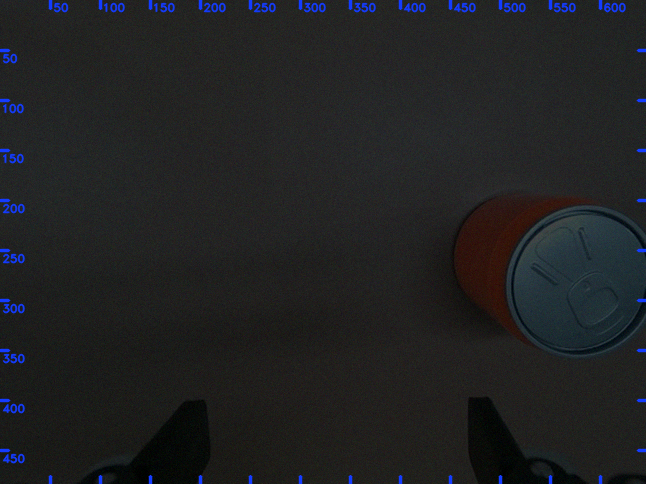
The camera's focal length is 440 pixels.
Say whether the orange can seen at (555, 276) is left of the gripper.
no

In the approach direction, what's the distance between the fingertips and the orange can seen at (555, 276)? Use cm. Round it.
29cm

